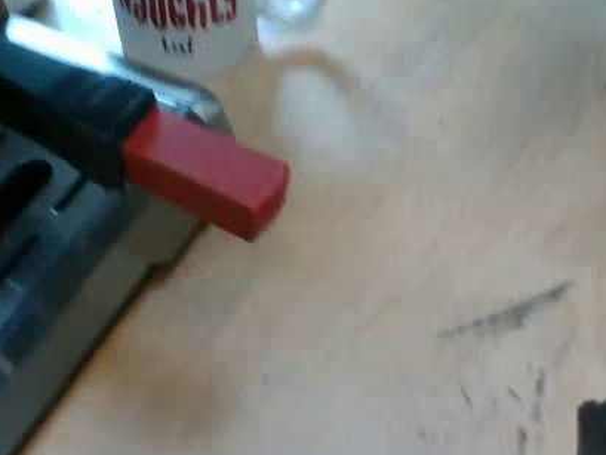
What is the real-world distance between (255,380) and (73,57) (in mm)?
181

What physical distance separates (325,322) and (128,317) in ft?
0.295

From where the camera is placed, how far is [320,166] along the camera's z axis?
0.467 metres

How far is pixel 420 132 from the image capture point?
484 millimetres

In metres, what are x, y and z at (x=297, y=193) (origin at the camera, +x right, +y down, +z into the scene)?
(-0.003, -0.017, 0.456)

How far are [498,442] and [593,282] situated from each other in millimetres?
98

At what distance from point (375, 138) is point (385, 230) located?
0.205 ft

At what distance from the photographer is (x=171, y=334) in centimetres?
39.9

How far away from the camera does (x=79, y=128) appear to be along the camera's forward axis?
0.858ft

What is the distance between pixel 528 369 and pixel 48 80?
0.236m

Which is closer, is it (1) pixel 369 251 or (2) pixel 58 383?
(2) pixel 58 383

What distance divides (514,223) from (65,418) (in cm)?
23.0

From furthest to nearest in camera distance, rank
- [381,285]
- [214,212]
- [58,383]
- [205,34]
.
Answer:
[205,34] → [381,285] → [58,383] → [214,212]

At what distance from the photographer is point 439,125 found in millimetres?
487

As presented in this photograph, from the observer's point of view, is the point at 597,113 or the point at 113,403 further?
the point at 597,113

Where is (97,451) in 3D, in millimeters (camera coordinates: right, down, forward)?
(-85, 92, 362)

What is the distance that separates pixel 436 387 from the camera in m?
0.385

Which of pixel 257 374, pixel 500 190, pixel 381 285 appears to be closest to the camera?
pixel 257 374

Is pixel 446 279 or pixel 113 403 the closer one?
pixel 113 403

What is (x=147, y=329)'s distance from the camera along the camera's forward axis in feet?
1.315

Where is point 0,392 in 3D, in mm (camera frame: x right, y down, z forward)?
(-111, 60, 323)

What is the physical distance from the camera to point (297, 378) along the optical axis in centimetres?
38.6

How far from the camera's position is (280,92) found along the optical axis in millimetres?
503
